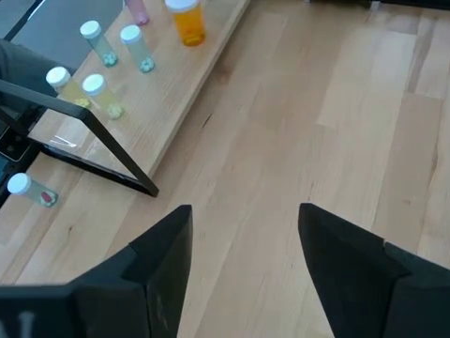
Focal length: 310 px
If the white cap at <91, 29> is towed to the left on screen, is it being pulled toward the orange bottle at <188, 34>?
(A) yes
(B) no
B
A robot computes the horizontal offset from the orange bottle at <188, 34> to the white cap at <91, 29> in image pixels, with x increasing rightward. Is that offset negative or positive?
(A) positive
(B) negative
B
